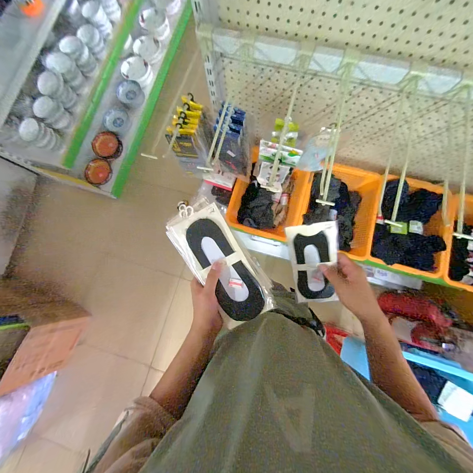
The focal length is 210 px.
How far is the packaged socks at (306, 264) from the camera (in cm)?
45.1
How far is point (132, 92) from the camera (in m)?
1.430
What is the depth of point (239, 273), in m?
0.367
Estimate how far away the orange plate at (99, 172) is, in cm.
139.8
